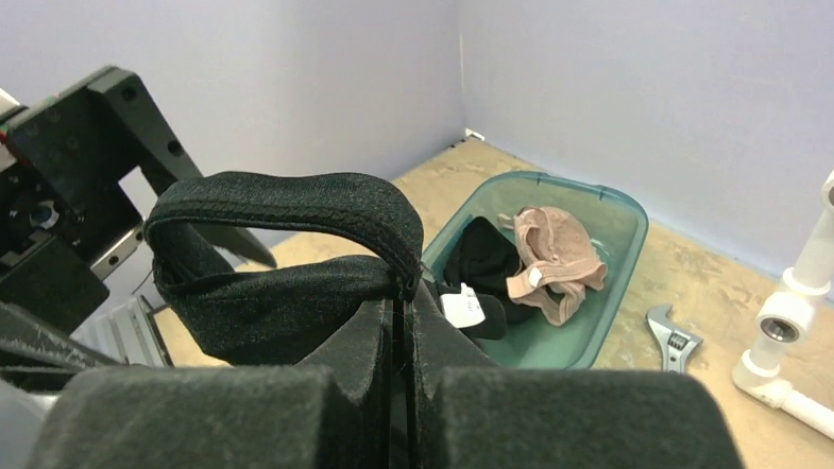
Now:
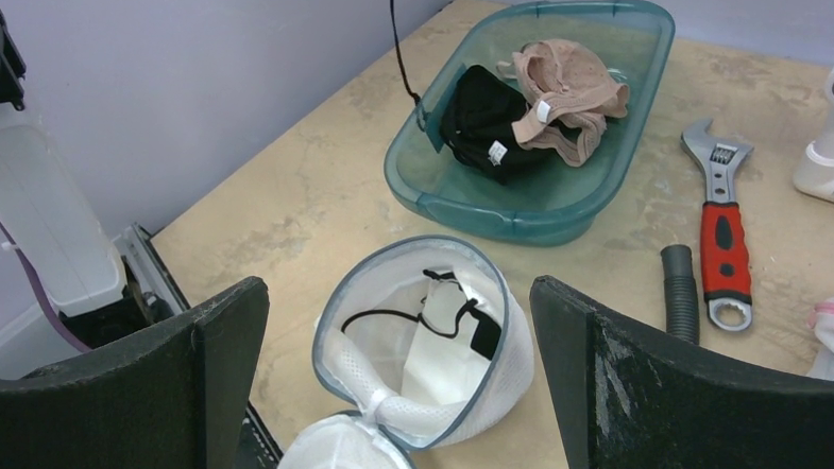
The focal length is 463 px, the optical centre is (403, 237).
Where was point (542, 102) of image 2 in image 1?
[535, 268]
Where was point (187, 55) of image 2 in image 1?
[229, 158]
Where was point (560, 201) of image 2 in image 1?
[539, 355]
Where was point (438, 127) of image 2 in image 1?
[442, 271]
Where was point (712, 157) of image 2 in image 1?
[669, 341]
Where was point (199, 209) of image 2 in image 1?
hidden
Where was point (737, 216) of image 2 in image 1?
hidden
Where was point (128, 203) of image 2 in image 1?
[140, 276]
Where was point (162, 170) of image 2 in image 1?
hidden
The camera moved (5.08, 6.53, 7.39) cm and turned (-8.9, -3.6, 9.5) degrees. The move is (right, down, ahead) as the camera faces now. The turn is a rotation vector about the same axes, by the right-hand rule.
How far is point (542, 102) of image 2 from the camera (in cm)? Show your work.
Same point in image 1: (535, 268)
Lens distortion: small
Corrected for the turn = (535, 268) rotated by (8.9, 3.6, -9.5) degrees = (565, 171)
Shift in y = 171 - 102 = 69 px
Pixels from centre = 171 - 237 = -66 px
Depth = (focal length × move down - pixels from centre × move ahead) / shift = (463 × 6.53 - (-66) × 7.39) / 69 = (3023.39 - (-487.74)) / 69 = 3511.13 / 69 = 50.9 cm
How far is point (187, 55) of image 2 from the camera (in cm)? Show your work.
Same point in image 1: (229, 158)
Lens distortion: small
Corrected for the turn = (229, 158) rotated by (8.9, 3.6, -9.5) degrees = (239, 113)
Shift in y = 113 - 55 = 58 px
Pixels from centre = 113 - 237 = -124 px
Depth = (focal length × move down - pixels from centre × move ahead) / shift = (463 × 6.53 - (-124) × 7.39) / 58 = (3023.39 - (-916.36)) / 58 = 3939.75 / 58 = 67.9 cm
